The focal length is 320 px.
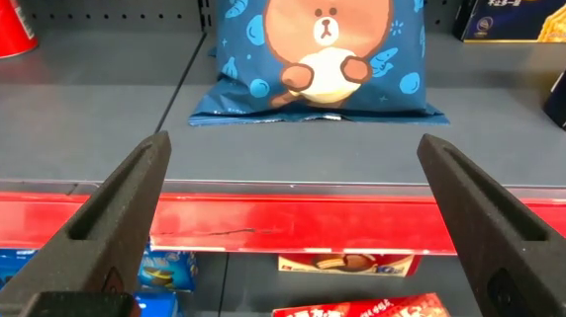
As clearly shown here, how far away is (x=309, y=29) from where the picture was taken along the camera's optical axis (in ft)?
0.683

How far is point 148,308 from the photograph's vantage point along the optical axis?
41.6cm

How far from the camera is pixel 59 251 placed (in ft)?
0.228

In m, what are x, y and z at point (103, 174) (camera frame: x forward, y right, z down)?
(0.211, -0.120, 0.011)

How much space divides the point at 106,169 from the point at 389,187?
0.610 ft

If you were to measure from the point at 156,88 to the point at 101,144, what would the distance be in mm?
82

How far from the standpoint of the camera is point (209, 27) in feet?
1.284

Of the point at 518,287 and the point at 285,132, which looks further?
the point at 285,132

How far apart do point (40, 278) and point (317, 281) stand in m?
0.544

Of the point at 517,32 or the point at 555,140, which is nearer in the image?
the point at 555,140

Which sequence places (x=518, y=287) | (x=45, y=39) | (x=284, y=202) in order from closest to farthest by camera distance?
1. (x=518, y=287)
2. (x=284, y=202)
3. (x=45, y=39)

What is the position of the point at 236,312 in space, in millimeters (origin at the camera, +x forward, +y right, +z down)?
(523, -75, 250)

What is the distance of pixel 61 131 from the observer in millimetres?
246

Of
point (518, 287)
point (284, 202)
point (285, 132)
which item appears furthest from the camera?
point (285, 132)

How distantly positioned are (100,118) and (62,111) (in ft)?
0.128

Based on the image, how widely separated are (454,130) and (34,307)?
264 mm

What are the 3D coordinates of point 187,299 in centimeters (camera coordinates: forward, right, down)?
(53.9, -16.0, 23.7)

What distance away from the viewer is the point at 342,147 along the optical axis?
22.9 cm

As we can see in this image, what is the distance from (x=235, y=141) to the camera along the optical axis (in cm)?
23.4

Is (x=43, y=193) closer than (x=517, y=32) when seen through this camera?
Yes

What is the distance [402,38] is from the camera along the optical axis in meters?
0.210

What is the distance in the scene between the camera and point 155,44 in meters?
0.366

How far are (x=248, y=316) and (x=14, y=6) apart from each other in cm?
51.2
